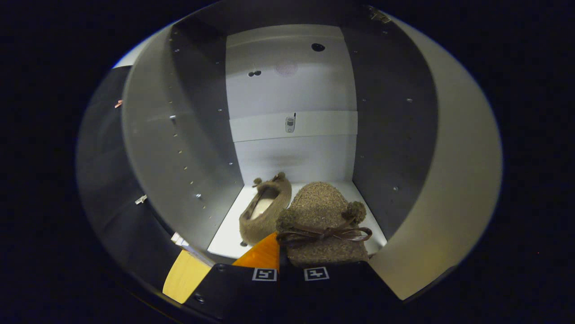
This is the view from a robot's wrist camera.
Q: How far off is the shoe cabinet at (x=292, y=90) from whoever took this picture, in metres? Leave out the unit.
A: 0.333
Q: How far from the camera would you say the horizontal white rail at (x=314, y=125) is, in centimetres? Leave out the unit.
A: 37.3
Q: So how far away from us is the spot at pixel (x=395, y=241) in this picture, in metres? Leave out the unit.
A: 0.166
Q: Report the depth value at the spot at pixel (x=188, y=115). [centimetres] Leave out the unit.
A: 21.2
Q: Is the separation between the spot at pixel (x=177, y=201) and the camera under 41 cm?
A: yep
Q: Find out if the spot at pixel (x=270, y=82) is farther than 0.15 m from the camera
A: yep
